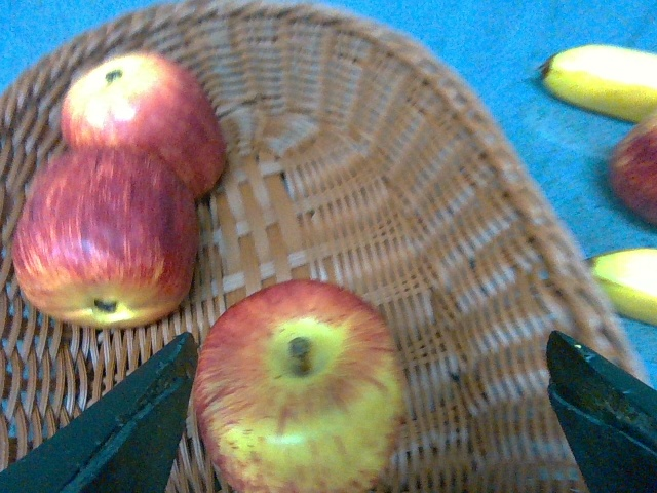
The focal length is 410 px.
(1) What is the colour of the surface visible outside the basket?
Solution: Blue
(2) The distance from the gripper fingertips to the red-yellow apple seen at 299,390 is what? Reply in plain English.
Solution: That's about 1.3 inches.
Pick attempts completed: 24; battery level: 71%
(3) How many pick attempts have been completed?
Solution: 24 pick attempts
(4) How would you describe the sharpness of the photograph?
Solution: The photograph is somewhat soft, with noticeable blur in several areas.
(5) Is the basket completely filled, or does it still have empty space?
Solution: The basket still has empty space inside it.
